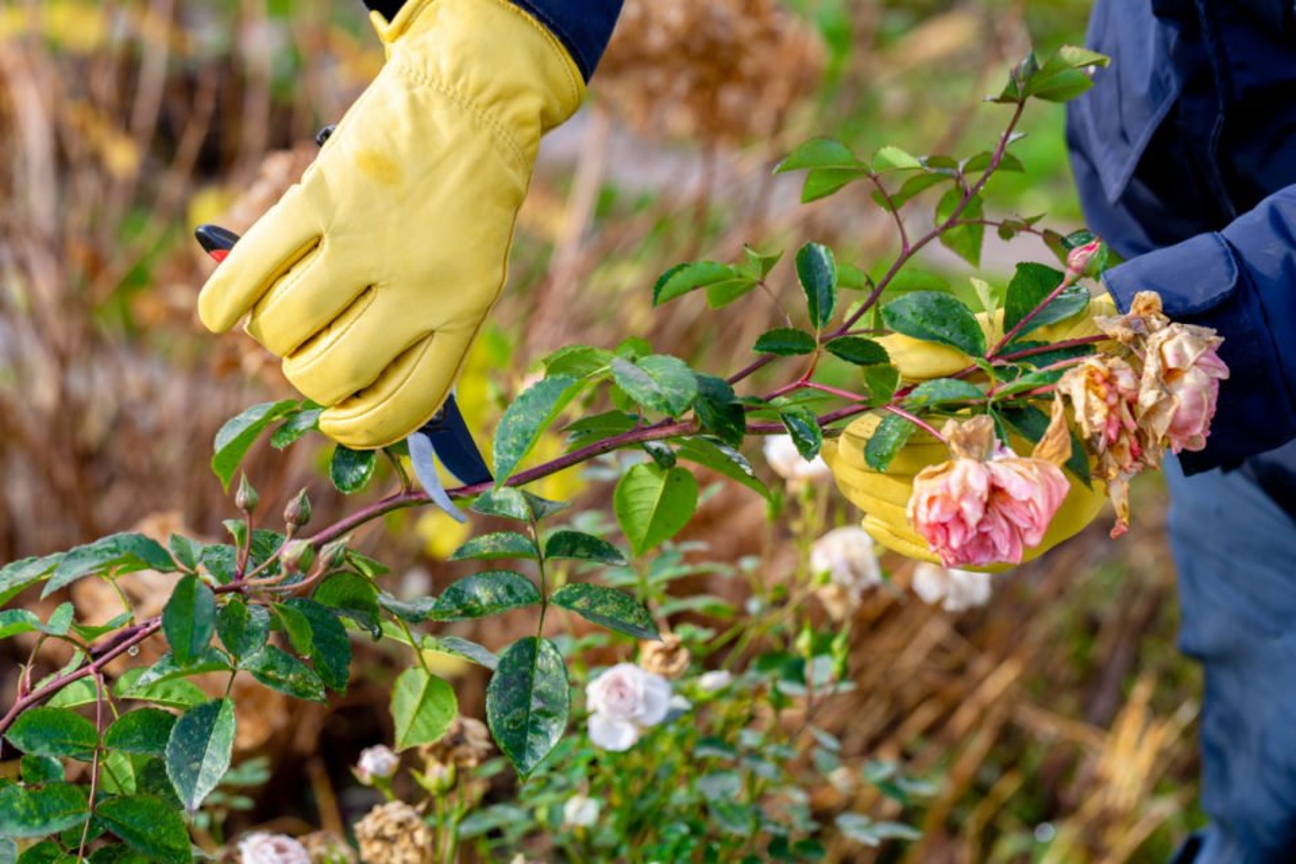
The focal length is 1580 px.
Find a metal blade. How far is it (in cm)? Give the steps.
Position in the image: (456, 444)
Endpoints: (439, 411), (477, 483)
Apparent span = sqrt((477 - 439)**2 + (483 - 411)**2) = 81 px
Real span ~ 4.3 cm
Distance from the camera = focal length * real span / apparent span = 1580 * 4.3 / 81 = 83.9 cm
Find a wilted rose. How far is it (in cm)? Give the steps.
Position in the image: (984, 498)
Endpoints: (909, 515), (1065, 482)
Apparent span = sqrt((1065 - 909)**2 + (515 - 482)**2) = 159 px
Real span ~ 6.7 cm
Distance from the camera = focal length * real span / apparent span = 1580 * 6.7 / 159 = 66.6 cm
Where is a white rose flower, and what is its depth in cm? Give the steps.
Position in the image: (625, 705)
Endpoints: (590, 739), (659, 675)
Apparent span = sqrt((659 - 590)**2 + (739 - 675)**2) = 94 px
Real span ~ 5.1 cm
Distance from the camera = focal length * real span / apparent span = 1580 * 5.1 / 94 = 85.7 cm
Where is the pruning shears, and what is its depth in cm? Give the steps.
Position in the image: (425, 439)
Endpoints: (199, 226), (474, 485)
Apparent span = sqrt((474 - 199)**2 + (485 - 226)**2) = 378 px
Real span ~ 19.7 cm
Distance from the camera = focal length * real span / apparent span = 1580 * 19.7 / 378 = 82.3 cm
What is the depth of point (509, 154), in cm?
83.7
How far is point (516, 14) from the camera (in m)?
0.829
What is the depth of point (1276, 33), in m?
0.899
